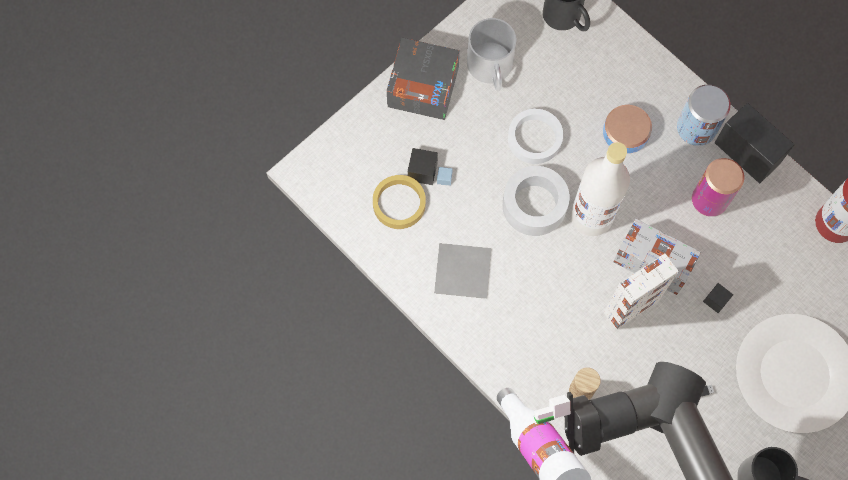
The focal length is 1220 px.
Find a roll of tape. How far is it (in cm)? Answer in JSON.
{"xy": [399, 181], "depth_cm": 218.9}
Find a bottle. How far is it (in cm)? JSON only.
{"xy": [540, 442], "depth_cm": 171.0}
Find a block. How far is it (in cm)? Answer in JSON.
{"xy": [423, 166], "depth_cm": 216.5}
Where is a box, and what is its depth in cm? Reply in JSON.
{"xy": [422, 78], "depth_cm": 219.1}
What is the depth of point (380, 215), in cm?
216.0
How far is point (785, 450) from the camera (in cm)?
196.1
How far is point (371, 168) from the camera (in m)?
2.214
